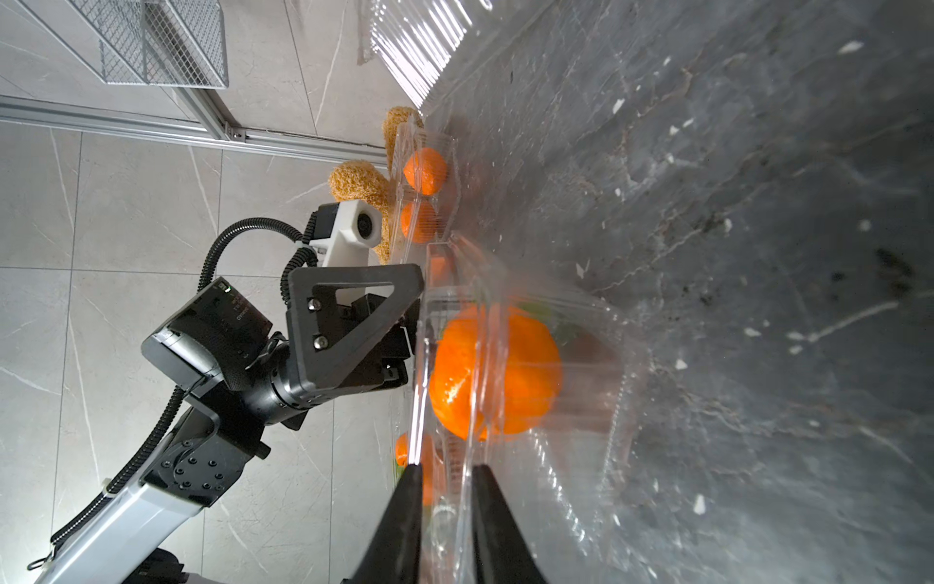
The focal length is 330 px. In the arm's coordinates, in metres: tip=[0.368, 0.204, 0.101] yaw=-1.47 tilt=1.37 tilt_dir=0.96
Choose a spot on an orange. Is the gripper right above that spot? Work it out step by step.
Orange: pixel (426, 167)
Spot straight below the gripper: (691, 461)
Error right in the image ≈ -0.271 m
Error up in the image ≈ 0.272 m
Image right, in the arm's axes = (cos(yaw), sin(yaw)) = (cos(-1.47), sin(-1.47)) = (0.101, -0.995)
Image up, in the arm's axes = (-sin(yaw), cos(yaw)) = (0.995, 0.101)
Move = error right × image right + error up × image up = -0.271 × (0.101, -0.995) + 0.272 × (0.995, 0.101) = (0.243, 0.297) m
Goal = tip + move = (0.368, 0.204) + (0.243, 0.297) = (0.611, 0.501) m
Distance to move = √(0.243² + 0.297²) = 0.384 m
Lined up (within 0.02 m)? 0.384 ≥ 0.02, so no
